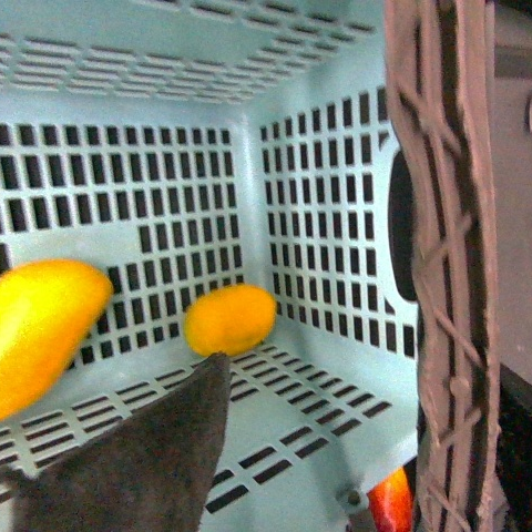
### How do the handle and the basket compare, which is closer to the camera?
handle

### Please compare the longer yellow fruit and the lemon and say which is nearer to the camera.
longer yellow fruit

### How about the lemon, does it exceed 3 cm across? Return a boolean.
True

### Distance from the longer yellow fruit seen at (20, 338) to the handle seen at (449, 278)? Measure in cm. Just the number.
26.4

